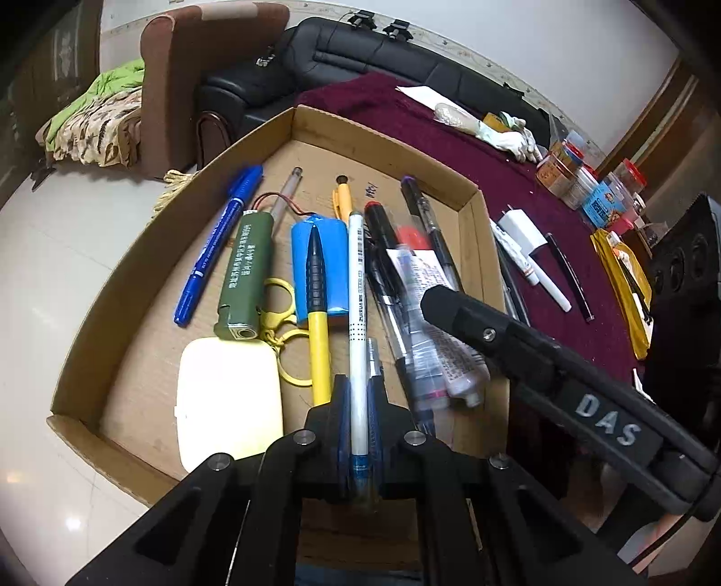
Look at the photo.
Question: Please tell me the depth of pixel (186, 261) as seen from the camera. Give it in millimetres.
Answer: Around 142 millimetres.

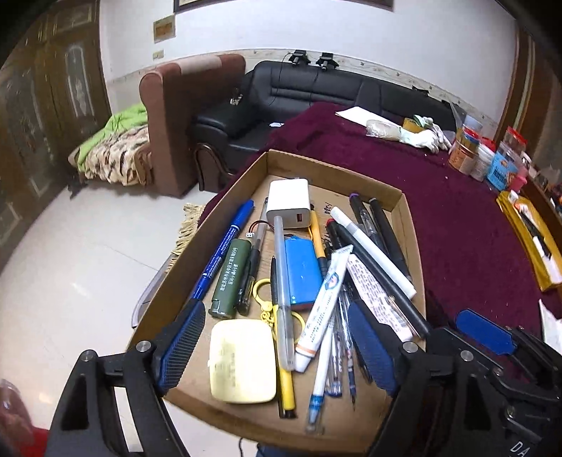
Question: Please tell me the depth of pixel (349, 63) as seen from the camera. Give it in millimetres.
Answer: Around 1278 millimetres.

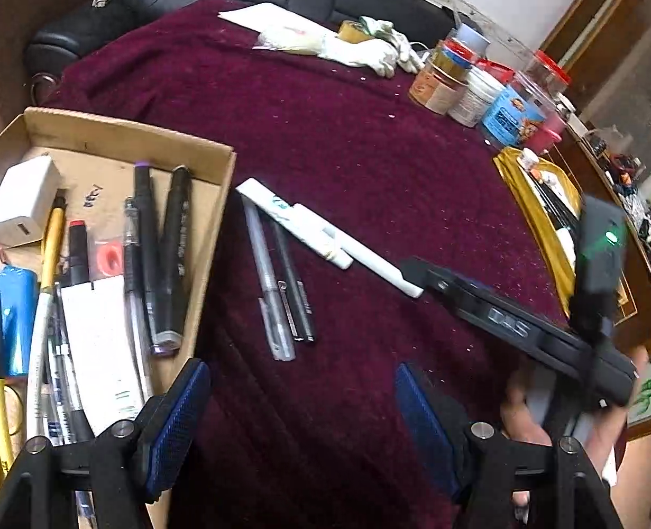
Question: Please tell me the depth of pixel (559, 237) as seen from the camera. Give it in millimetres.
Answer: Around 432 millimetres.

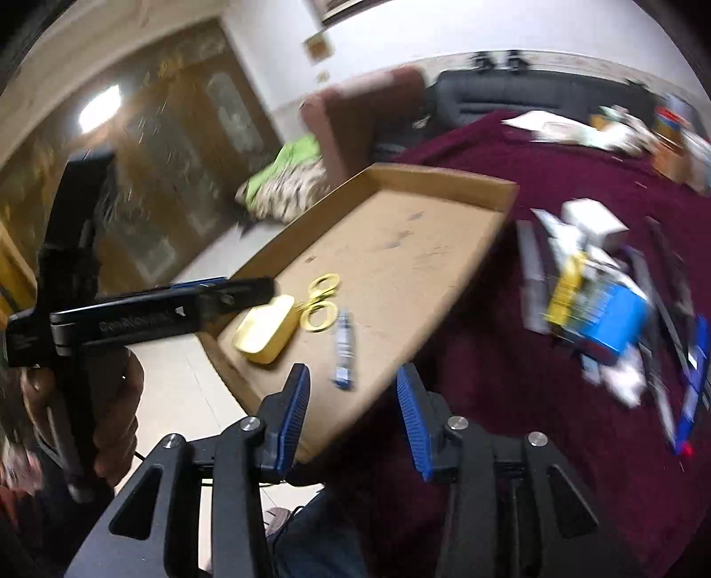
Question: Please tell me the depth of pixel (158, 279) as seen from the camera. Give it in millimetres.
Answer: Around 2348 millimetres.

